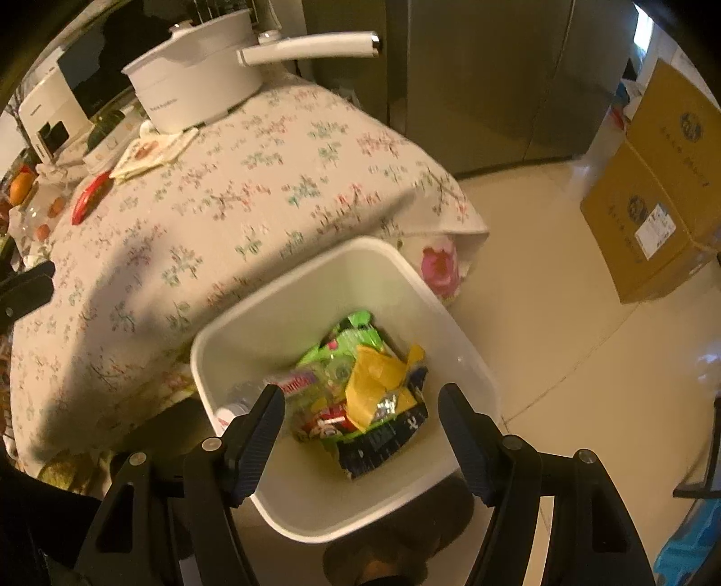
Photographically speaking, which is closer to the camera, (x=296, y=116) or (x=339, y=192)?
(x=339, y=192)

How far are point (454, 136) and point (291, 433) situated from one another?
62.0cm

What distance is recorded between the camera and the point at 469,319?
1.641ft

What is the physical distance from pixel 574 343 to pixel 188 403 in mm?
806

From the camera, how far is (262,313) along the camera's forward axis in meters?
0.26

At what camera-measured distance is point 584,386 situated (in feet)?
1.42

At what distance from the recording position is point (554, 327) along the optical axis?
0.48m

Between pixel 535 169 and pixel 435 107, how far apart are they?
1.638 feet

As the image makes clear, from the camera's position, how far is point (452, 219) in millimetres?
260

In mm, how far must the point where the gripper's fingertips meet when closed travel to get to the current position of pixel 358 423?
212

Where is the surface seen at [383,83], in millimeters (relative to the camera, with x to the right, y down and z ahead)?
(40, -436, 380)

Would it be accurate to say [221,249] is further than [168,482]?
Yes

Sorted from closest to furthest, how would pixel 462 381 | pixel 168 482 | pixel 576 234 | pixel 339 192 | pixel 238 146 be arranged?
1. pixel 168 482
2. pixel 339 192
3. pixel 462 381
4. pixel 238 146
5. pixel 576 234

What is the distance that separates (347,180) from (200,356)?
0.21 meters

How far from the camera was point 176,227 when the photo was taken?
0.735 feet

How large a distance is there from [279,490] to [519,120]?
0.82 meters

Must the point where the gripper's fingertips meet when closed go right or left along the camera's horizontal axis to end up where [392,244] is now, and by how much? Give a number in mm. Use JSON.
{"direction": "right", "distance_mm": 30}

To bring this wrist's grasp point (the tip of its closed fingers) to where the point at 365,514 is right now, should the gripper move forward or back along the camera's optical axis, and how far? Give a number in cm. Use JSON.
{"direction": "forward", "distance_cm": 4.5}

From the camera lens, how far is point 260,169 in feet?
0.80

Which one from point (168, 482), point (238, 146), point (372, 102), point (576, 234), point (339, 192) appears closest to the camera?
point (168, 482)

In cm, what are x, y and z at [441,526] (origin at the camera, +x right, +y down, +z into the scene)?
(13.0, 34.2, 34.5)

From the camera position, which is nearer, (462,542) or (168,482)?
(168,482)

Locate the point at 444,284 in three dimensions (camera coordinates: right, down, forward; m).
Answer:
(0.104, -0.041, 0.337)

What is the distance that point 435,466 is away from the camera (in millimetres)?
188

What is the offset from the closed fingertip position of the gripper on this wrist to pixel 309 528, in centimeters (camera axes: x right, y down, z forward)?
(-4.4, 13.6, 4.7)

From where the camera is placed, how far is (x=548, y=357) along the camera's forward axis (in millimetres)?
463

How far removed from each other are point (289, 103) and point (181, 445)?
2.096ft
